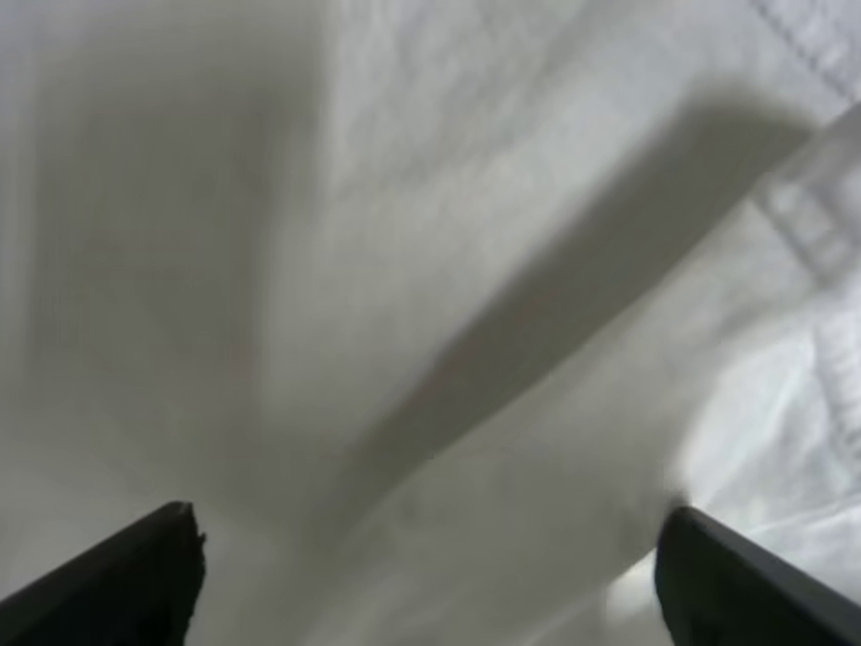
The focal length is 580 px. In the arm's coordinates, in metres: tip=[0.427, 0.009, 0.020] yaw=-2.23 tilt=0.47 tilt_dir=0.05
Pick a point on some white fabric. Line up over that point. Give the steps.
White fabric: pixel (313, 275)
Going straight down, the gripper lands at: (470, 479)
Offset right in the image ≈ -0.036 m
Offset up in the image ≈ 0.042 m
Image right, in the arm's axes = (cos(yaw), sin(yaw)) = (cos(-2.23), sin(-2.23)) = (-0.612, -0.790)
Image up, in the arm's axes = (-sin(yaw), cos(yaw)) = (0.790, -0.612)
Move = offset right × image right + offset up × image up = -0.036 × (-0.612, -0.790) + 0.042 × (0.790, -0.612) = (0.055, 0.003) m
Goal = tip + move = (0.427, 0.009) + (0.055, 0.003) = (0.482, 0.012) m
Distance to move = √(0.055² + 0.003²) = 0.055 m
Already lined up (within 0.02 m)? 0.055 ≥ 0.02, so no
